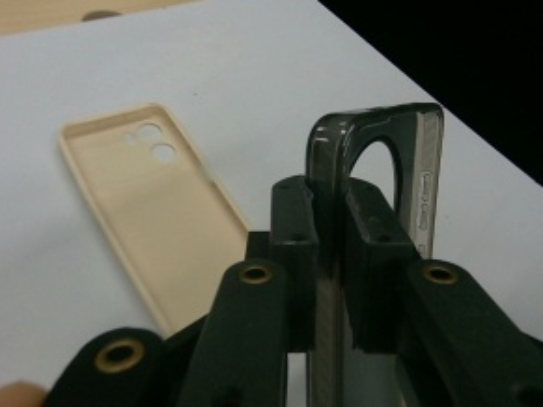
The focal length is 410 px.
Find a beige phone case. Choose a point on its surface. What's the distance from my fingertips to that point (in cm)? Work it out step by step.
Where the fingertips would meet: pixel (323, 210), depth ≈ 11.4 cm
Beige phone case: pixel (146, 202), depth ≈ 26.9 cm
Forward = object depth - fingertip depth = 26.9 - 11.4 = 15.5 cm
Right of the fingertips ≈ -10.4 cm
Down from the fingertips ≈ 0.5 cm
Total distance = sqrt(forward^2 + right^2 + down^2) = sqrt(15.5^2 + (-10.4)^2 + 0.5^2) = 18.7 cm
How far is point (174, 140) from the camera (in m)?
0.307
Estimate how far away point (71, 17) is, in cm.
38.3
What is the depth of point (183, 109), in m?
0.331
